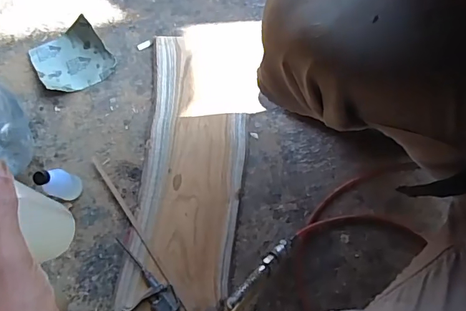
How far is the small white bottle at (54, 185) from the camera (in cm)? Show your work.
Edge pixels: (34, 173), (81, 194)
Physical span ≈ 8.1 cm
Span in the image = √((81 − 34)² + (194 − 173)²) = 51 px
Focal length ≈ 430 px
Distance = focal length × physical span ÷ span in the image = 430 × 8.1 ÷ 51 = 68.3 cm
